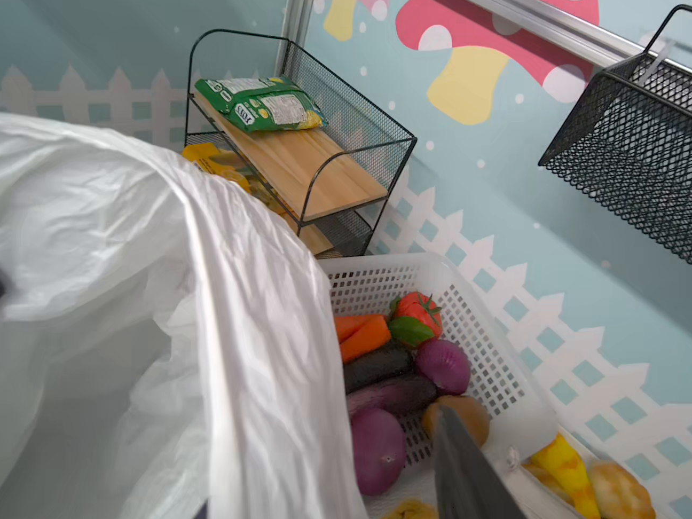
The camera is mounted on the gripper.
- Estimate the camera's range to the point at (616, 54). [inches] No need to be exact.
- 14 in.
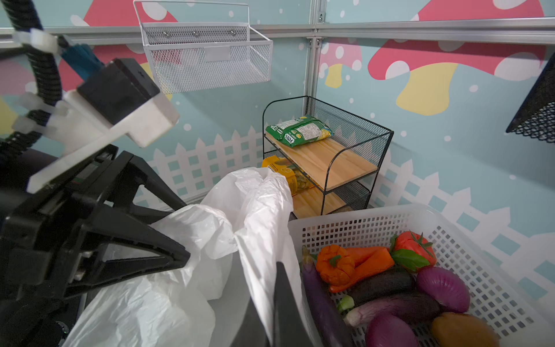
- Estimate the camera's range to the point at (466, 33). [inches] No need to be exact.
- 13 in.
